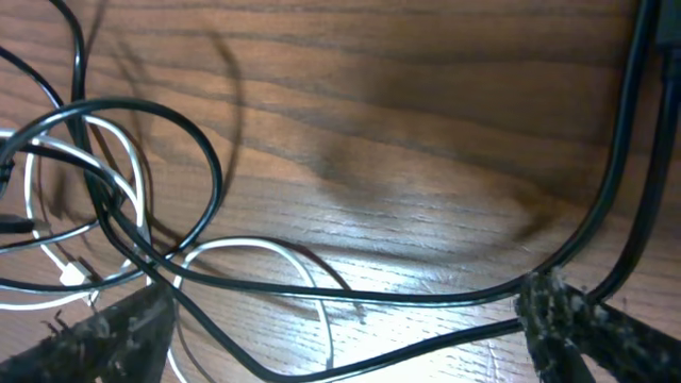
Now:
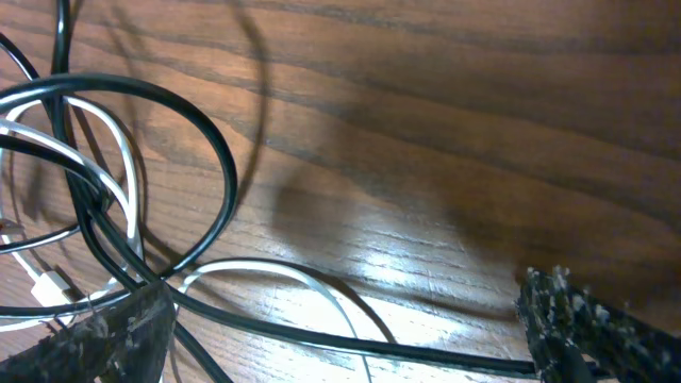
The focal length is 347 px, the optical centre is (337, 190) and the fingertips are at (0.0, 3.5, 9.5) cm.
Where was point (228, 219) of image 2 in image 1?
[216, 207]
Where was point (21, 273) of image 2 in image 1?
[50, 266]
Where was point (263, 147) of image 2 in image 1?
[241, 146]
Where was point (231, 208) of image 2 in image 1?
[219, 198]
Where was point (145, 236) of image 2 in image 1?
[152, 225]
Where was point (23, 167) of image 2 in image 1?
[49, 176]
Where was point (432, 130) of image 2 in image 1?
[366, 125]
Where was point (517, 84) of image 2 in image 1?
[425, 88]
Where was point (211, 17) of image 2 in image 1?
[196, 47]
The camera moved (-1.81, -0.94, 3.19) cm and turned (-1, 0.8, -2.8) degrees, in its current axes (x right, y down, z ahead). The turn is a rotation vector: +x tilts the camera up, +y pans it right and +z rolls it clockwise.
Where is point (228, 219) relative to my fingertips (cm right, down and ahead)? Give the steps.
Same point in image 1: (216, 207)
Lens distortion: small
With the camera's turn undone = (216, 207) rotated by (1, -0.8, 2.8) degrees = (210, 195)
Shift in y = 195 - 219 = -24 px
Pixels from centre = 195 - 190 = 5 px
Depth = (focal length * move down - pixels from centre * move ahead) / shift = (347 * (-0.94) - 5 * 3.19) / (-24) = (-326.18 - 15.95) / (-24) = -342.13 / (-24) = 14.3 cm
Right of the camera = (x - centre x) * depth / focal length = (228 - 337) * 14.3 / 347 = -4.5 cm
Down from the camera = (y - centre y) * depth / focal length = (219 - 190) * 14.3 / 347 = 1.2 cm
From the fingertips = (right, down, depth) - fingertips = (-4.5, 1.2, 14.3) - (0.0, 3.5, 9.5) = (-4.5, -2.3, 4.8) cm
Between the fingers? no
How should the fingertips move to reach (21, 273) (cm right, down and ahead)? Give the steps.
Same point in image 1: (50, 266)
Lens distortion: small
With the camera's turn undone = (50, 266) rotated by (1, -0.8, 2.8) degrees = (39, 246)
Shift in y = 246 - 273 = -27 px
Pixels from centre = 246 - 190 = 56 px
Depth = (focal length * move down - pixels from centre * move ahead) / shift = (347 * (-0.94) - 56 * 3.19) / (-27) = (-326.18 - 178.64) / (-27) = -504.82 / (-27) = 18.7 cm
Right of the camera: about -17.3 cm
Down from the camera: about 4.6 cm
From the fingertips = (right, down, depth) - fingertips = (-17.3, 4.6, 18.7) - (0.0, 3.5, 9.5) = (-17.3, 1.1, 9.2) cm
Between the fingers? no
